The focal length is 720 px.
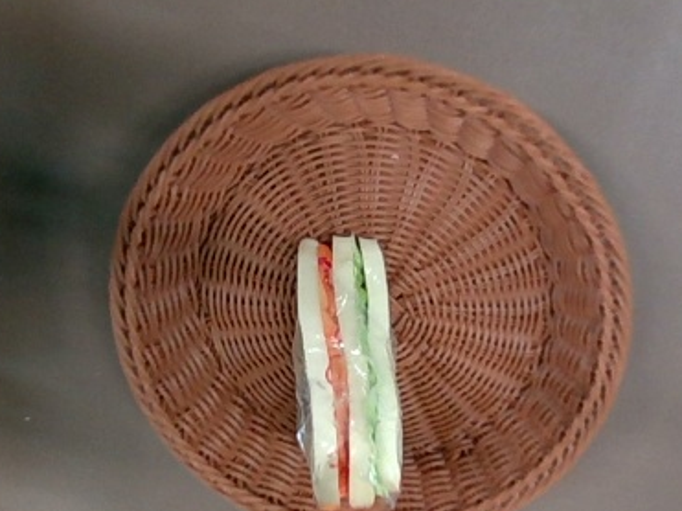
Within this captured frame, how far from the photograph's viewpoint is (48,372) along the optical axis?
1.641 ft

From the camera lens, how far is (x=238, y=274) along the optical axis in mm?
448

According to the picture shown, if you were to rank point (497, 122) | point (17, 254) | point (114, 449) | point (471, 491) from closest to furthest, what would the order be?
point (497, 122) → point (471, 491) → point (17, 254) → point (114, 449)

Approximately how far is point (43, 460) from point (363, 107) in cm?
34.2

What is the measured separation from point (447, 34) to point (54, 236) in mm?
272

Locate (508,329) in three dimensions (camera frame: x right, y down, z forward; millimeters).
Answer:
(104, 46, 431)

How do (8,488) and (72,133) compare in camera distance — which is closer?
(72,133)

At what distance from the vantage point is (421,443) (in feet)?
1.521

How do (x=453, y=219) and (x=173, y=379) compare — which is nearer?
(x=453, y=219)

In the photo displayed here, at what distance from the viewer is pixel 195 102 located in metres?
0.433

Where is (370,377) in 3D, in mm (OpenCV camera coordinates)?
(16, 66, 379)

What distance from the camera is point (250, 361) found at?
46.3 centimetres

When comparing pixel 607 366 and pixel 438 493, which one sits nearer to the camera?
pixel 607 366

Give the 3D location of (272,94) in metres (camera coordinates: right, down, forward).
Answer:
(-0.033, -0.081, 0.375)

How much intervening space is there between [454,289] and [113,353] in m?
0.233

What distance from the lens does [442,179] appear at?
413 millimetres

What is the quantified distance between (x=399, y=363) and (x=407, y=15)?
204 millimetres

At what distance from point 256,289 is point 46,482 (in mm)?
230

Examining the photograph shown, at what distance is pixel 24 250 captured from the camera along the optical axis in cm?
47.6

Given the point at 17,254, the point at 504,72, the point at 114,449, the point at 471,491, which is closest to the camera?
the point at 504,72

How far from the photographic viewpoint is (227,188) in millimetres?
433

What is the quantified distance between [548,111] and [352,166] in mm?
117

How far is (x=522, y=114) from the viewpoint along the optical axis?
359 millimetres
